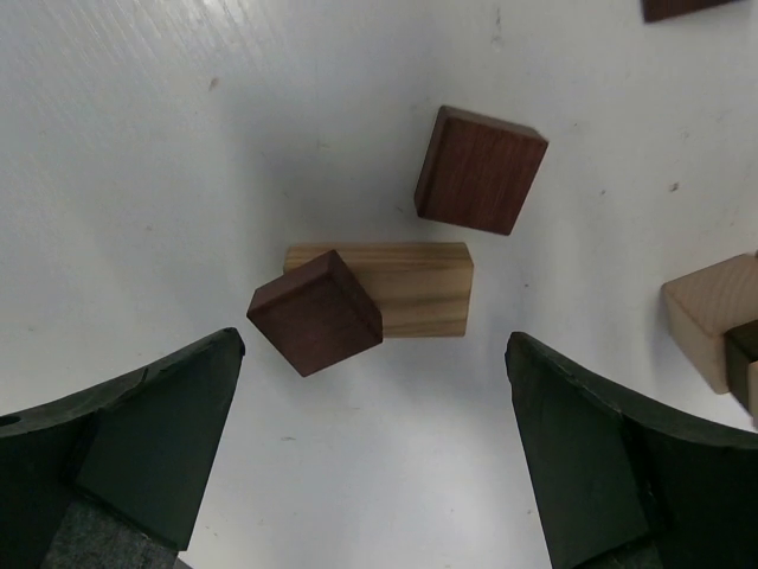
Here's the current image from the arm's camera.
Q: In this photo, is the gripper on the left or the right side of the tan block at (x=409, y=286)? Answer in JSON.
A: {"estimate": "left"}
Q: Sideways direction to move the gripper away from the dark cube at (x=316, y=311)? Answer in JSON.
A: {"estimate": "right"}
